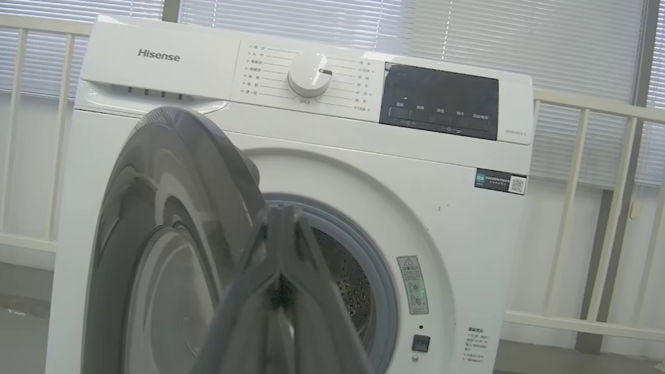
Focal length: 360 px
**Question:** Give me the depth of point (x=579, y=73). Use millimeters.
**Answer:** 1345 millimeters

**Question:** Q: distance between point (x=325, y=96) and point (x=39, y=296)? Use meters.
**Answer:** 1.151 meters

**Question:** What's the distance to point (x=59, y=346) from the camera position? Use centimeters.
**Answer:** 42.3 centimeters

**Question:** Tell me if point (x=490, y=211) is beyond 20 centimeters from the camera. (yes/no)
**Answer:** yes

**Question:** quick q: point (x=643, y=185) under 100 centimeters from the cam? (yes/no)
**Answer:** no

